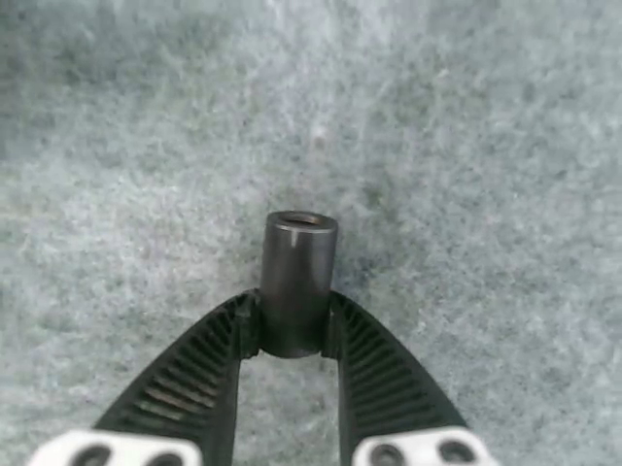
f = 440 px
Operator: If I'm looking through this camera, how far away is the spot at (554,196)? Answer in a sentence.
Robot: Looking through the camera, the spot at (554,196) is about 12.4 centimetres away.
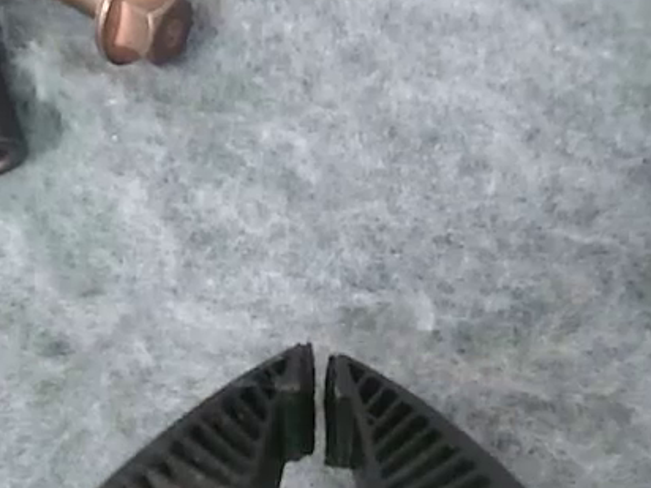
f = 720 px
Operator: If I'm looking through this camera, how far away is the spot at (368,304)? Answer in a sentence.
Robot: Looking through the camera, the spot at (368,304) is about 14.9 centimetres away.
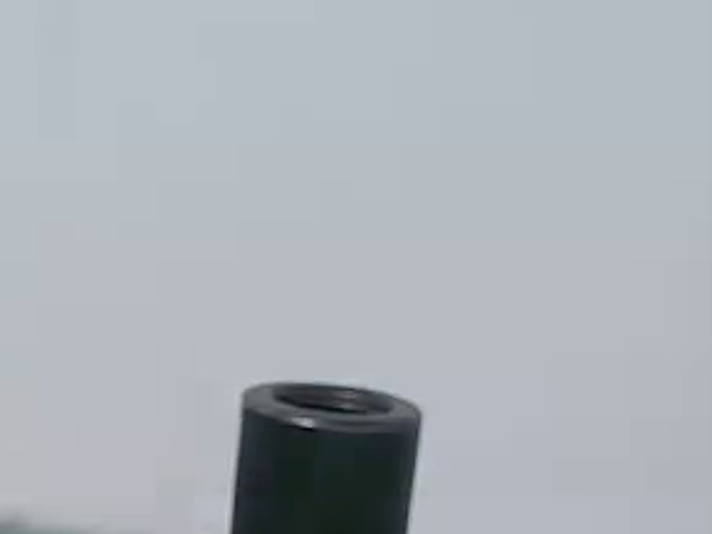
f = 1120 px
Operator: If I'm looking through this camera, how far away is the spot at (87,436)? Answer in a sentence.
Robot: Looking through the camera, the spot at (87,436) is about 41.5 centimetres away.
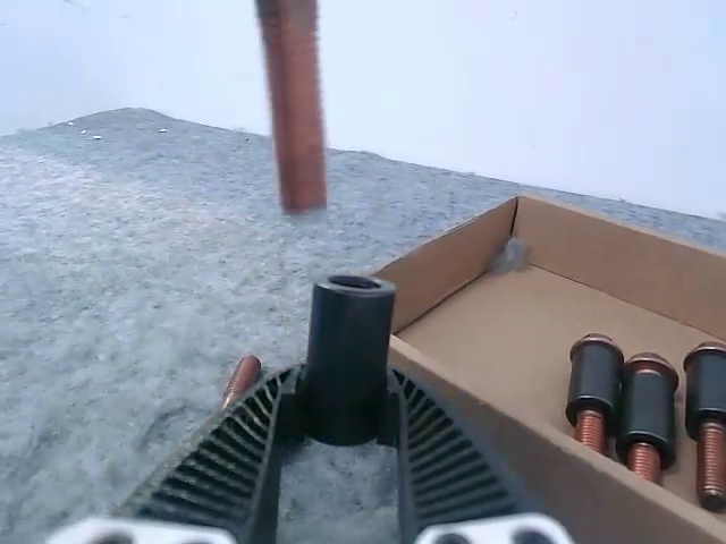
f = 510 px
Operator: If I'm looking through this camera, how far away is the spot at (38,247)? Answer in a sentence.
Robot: Looking through the camera, the spot at (38,247) is about 35.4 centimetres away.
